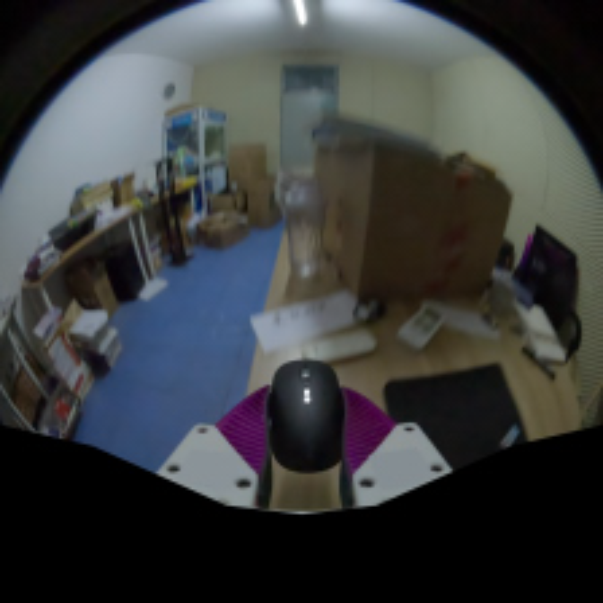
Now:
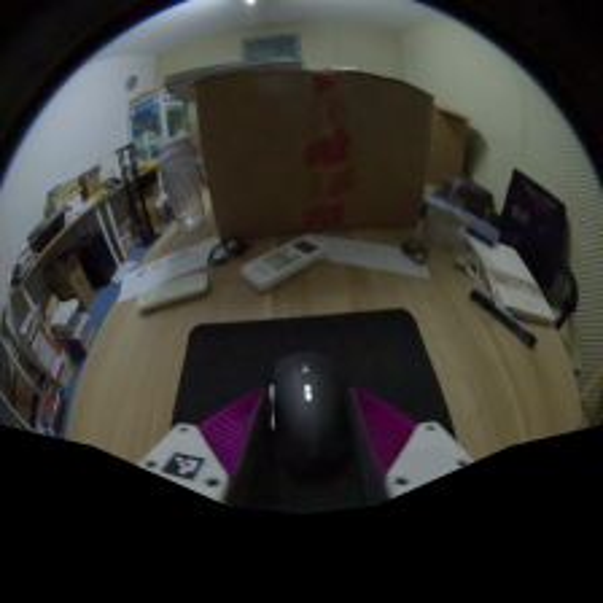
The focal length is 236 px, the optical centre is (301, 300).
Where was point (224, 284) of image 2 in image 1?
[383, 342]
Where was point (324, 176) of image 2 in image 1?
[444, 258]
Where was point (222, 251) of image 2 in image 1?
[365, 310]
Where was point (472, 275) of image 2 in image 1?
[521, 335]
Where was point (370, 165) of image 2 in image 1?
[470, 251]
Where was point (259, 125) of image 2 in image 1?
[417, 209]
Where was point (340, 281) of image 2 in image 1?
[458, 343]
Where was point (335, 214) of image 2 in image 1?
[441, 286]
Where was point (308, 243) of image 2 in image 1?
[432, 311]
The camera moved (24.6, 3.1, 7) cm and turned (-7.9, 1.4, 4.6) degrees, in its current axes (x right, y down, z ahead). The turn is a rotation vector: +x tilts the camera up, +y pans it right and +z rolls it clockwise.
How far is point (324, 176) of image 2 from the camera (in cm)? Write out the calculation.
Same point in image 1: (444, 258)
Lens distortion: too large to triangulate
Estimated depth ≈ 34.8 cm
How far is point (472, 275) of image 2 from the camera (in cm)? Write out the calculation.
Same point in image 1: (521, 335)
Lens distortion: too large to triangulate
Estimated depth ≈ 32.5 cm
